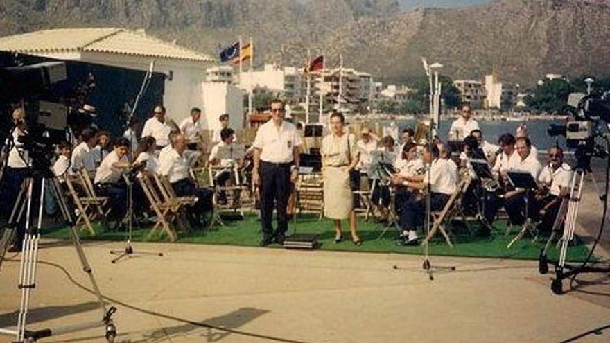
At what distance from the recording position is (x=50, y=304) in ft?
22.2

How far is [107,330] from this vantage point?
5.20 meters

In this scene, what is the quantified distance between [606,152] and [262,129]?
16.6ft

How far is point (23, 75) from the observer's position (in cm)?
502

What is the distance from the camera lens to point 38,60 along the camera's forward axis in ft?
43.7

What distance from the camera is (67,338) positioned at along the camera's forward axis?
5656 millimetres

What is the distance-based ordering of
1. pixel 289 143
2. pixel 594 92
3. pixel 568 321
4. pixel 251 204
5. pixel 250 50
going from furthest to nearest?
pixel 250 50, pixel 251 204, pixel 289 143, pixel 594 92, pixel 568 321

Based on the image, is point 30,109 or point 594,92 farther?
point 594,92

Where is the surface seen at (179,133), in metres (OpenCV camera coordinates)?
(-2.24, -0.68, 12.34)

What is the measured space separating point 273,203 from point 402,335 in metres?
5.09

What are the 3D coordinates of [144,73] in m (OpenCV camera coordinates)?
(-5.69, -3.47, 24.42)

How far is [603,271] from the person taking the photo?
7.64 m

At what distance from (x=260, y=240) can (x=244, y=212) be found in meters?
3.19

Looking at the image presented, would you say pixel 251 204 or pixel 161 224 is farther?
pixel 251 204

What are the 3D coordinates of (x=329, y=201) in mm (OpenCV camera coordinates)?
(378, 458, 10570)

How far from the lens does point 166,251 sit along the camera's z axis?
384 inches

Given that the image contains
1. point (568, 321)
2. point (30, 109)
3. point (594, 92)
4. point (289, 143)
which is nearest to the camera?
point (30, 109)

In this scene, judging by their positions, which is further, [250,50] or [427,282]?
[250,50]

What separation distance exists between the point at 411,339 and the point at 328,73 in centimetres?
6635

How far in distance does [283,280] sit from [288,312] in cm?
136

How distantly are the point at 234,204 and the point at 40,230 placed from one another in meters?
8.75

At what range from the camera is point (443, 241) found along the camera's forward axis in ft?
35.5

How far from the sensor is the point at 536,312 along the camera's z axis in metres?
6.59
